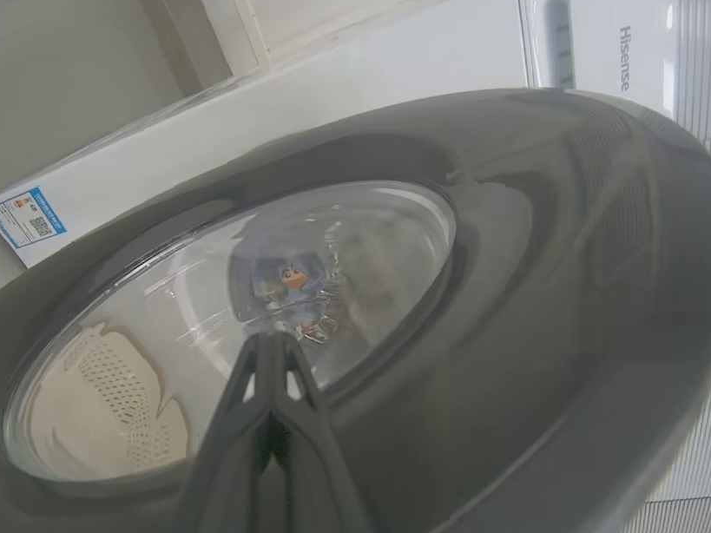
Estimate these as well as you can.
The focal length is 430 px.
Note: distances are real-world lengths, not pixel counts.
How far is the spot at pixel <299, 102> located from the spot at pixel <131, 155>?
7.8 in.

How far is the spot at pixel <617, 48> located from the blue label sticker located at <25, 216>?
26.3 in.

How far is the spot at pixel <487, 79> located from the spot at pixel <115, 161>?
15.6 in.

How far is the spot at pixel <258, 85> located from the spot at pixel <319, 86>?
2.4 in.

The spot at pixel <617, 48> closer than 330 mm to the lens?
No.

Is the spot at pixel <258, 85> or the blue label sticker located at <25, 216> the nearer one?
The spot at pixel <258, 85>.

